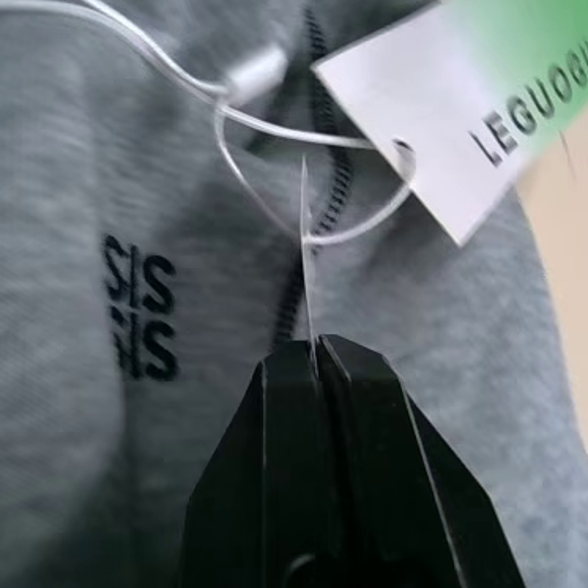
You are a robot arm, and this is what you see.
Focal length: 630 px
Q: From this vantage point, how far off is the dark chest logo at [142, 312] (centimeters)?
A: 9.6 cm
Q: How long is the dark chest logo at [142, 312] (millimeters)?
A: 21 mm
